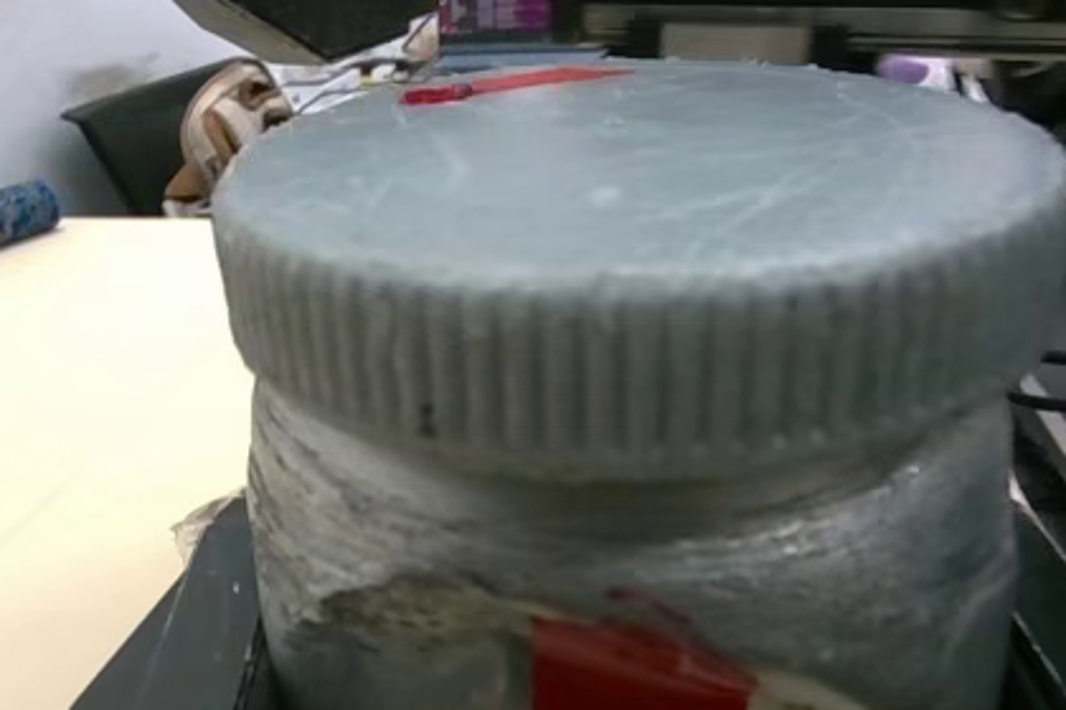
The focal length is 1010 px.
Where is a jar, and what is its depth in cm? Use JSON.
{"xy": [633, 351], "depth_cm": 4.9}
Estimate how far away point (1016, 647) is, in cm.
6.5
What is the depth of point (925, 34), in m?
0.11
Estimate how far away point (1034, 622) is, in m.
0.07
